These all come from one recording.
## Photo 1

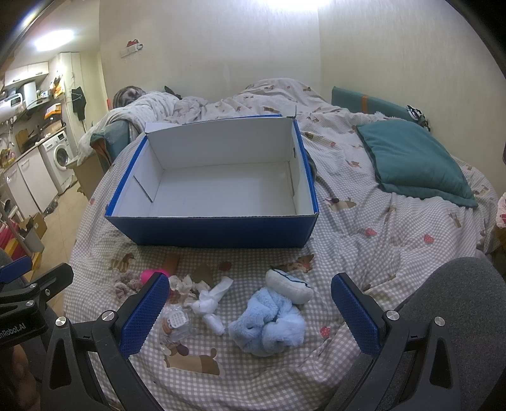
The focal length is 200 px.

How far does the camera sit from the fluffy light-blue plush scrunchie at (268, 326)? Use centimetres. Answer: 17.7 centimetres
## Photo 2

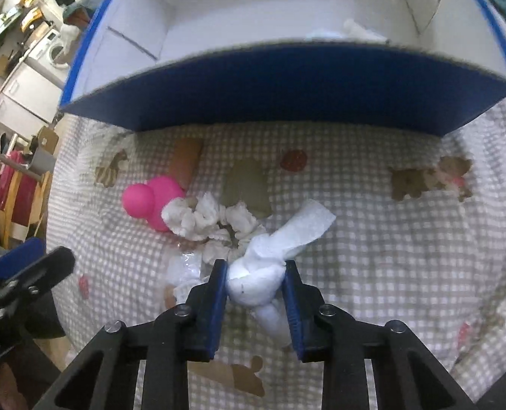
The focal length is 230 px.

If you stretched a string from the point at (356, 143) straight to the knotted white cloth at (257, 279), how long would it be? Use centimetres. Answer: 12.6 centimetres
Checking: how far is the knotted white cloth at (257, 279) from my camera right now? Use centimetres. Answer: 10.3 centimetres
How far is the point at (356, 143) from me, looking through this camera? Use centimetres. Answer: 16.0 centimetres
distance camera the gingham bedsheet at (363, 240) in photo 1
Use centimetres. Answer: 29.6 centimetres
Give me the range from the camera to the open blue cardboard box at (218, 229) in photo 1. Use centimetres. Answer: 26.7 centimetres
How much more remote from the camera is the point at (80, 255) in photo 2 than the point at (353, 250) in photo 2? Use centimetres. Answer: 5.7 centimetres
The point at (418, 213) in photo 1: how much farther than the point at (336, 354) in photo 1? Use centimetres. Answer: 13.3 centimetres
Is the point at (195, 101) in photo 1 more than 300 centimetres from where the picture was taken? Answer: no
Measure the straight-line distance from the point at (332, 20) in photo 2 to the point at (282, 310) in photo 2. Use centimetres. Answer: 25.9 centimetres
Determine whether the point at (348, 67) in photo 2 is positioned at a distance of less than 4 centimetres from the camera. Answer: no
